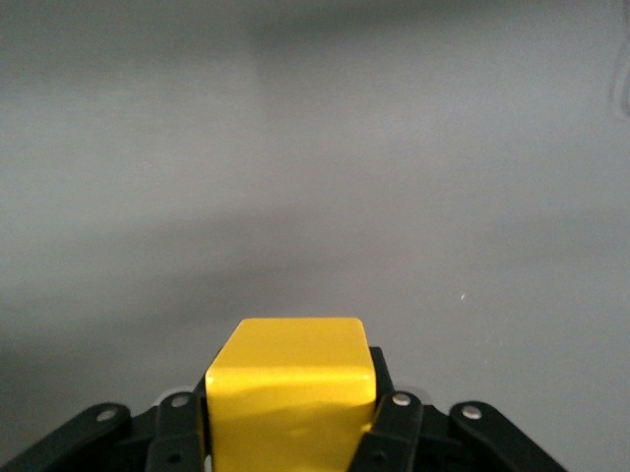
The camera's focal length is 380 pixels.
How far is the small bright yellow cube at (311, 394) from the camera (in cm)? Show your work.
Actual span: about 4.8 cm
Edge pixels: (207, 394), (375, 394)
Span in pixels = 375 - 207 = 168 px
Distance from the camera = focal length * actual span / span in pixels = 380 * 4.8 / 168 = 10.9 cm
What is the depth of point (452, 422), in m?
0.108
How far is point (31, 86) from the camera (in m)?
0.391
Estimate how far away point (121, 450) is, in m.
0.103
